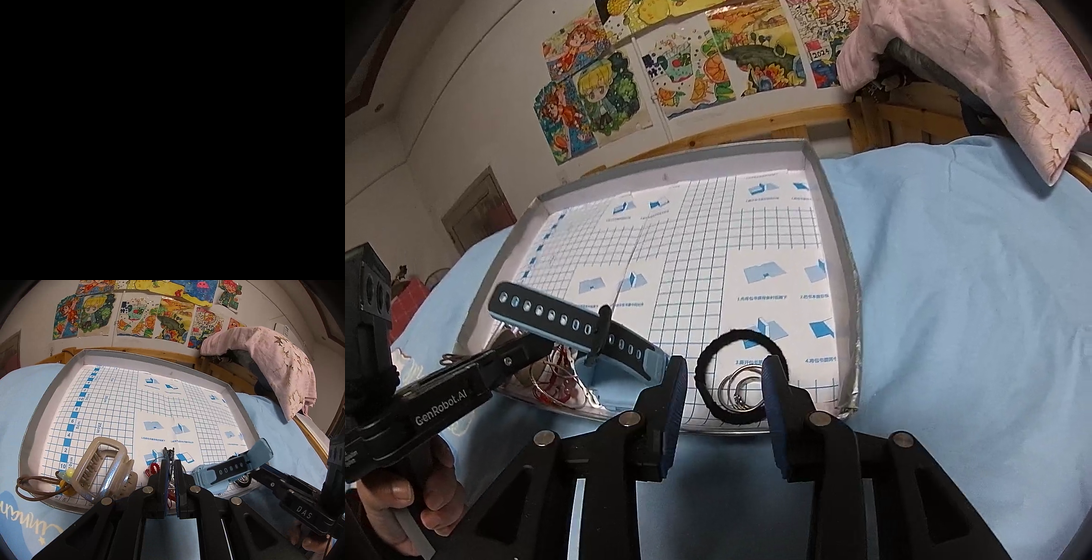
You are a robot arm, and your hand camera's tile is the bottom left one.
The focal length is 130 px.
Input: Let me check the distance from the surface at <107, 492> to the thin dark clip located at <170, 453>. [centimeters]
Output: 9.0 centimeters
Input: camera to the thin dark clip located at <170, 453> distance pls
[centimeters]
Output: 16.1 centimeters
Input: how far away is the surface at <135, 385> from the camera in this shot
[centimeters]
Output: 21.3 centimeters
